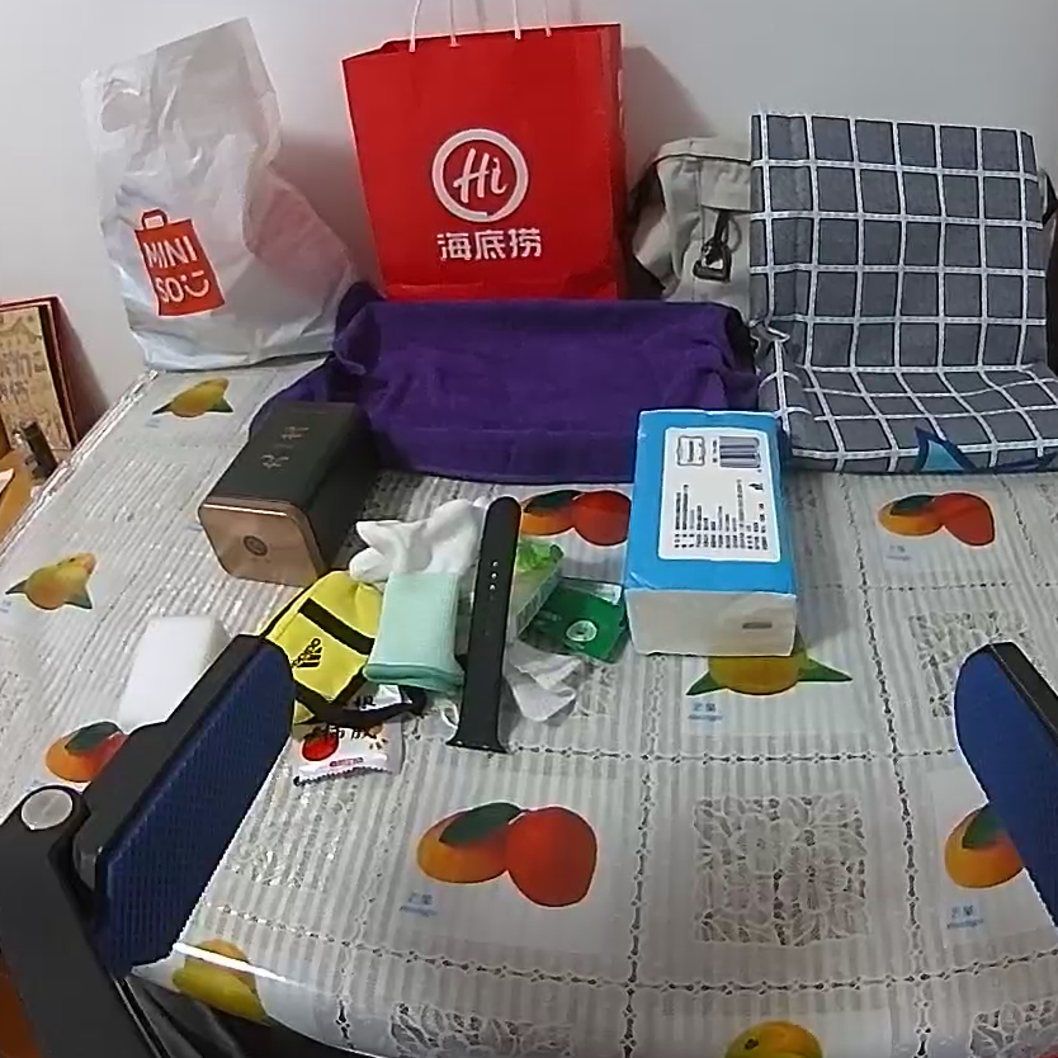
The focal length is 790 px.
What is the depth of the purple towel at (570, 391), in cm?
62.7
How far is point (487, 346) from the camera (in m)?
0.695
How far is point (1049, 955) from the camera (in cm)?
24.9
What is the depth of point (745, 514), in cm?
42.6
